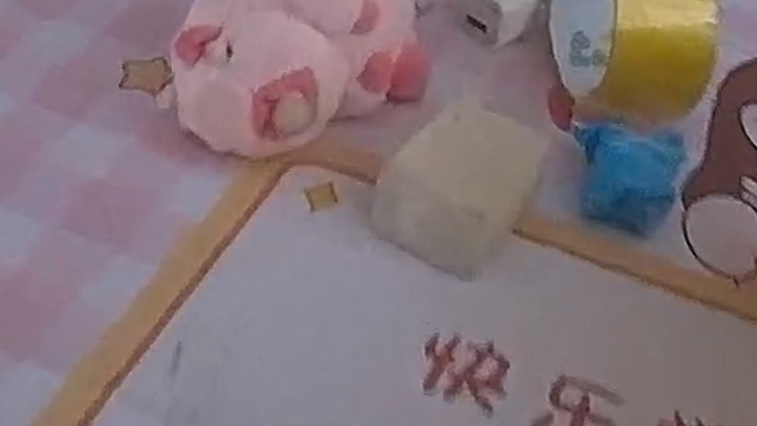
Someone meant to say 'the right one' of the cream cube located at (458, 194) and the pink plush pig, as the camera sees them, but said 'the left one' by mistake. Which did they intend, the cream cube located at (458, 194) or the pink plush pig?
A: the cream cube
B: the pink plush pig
A
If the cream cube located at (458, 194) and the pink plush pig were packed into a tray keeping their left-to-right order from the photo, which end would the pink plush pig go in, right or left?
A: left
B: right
A
